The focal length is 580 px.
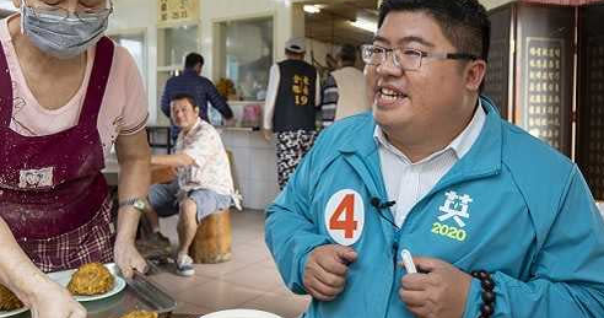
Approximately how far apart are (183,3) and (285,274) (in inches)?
301

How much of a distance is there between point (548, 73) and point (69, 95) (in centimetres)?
427

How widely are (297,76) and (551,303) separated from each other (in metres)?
5.80

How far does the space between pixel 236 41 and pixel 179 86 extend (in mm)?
2041

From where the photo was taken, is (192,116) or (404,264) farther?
(192,116)

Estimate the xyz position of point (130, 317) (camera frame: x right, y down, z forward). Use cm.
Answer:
(-39, 36, 127)

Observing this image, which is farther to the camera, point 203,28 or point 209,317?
point 203,28

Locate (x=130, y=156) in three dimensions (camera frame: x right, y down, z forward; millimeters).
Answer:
(-630, -9, 2076)

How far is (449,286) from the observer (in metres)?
1.36

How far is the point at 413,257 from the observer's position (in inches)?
59.4

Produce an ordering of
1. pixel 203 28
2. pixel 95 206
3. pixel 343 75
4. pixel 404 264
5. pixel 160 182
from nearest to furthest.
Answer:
pixel 404 264
pixel 95 206
pixel 160 182
pixel 343 75
pixel 203 28

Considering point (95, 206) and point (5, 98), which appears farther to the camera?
point (95, 206)

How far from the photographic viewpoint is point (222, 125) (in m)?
8.20

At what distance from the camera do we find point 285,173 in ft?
23.3

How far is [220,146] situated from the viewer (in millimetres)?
5266

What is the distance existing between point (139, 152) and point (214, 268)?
3.26 m

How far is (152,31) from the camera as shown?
9.18 meters

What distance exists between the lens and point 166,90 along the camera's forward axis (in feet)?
23.5

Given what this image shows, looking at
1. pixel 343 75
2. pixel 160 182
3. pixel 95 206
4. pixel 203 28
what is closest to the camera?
pixel 95 206

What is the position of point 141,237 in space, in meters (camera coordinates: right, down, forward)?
(-1.55, 0.76, 5.43)

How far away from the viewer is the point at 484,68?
1771mm

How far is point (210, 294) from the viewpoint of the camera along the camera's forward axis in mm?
4351

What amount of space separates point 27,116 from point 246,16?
267 inches
